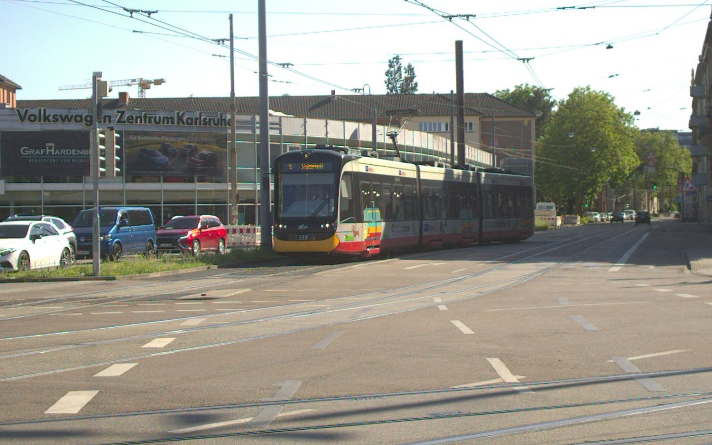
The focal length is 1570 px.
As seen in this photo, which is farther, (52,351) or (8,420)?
(52,351)

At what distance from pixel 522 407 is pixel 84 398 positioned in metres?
3.48

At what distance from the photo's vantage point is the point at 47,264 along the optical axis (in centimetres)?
3577

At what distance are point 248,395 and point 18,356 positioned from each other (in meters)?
4.60

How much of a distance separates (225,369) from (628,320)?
275 inches

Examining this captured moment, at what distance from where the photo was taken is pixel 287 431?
10.5m

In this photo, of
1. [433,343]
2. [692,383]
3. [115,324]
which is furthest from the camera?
[115,324]

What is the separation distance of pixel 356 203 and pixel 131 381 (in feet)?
111

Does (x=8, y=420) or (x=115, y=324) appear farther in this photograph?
(x=115, y=324)

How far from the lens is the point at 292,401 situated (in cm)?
1238

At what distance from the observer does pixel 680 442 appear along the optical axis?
1003cm

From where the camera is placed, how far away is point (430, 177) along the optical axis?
58.6m

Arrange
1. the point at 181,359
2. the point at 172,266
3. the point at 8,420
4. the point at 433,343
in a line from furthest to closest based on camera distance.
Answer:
the point at 172,266 → the point at 433,343 → the point at 181,359 → the point at 8,420

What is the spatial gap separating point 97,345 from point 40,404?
18.5 ft

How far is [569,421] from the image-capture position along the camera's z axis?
36.4 ft

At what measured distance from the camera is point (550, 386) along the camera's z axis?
13.1 metres

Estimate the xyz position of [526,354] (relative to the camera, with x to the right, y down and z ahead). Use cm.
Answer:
(171, 132, 1584)

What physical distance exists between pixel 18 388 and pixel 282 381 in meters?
2.25

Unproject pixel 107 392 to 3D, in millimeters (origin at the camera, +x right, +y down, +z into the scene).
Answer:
(-2043, 1393, 12915)

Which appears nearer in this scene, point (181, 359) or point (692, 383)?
point (692, 383)

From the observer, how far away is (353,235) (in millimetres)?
46480

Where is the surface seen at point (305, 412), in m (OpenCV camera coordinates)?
(-0.37, 1.39, 11.59)

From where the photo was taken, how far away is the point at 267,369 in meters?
14.5
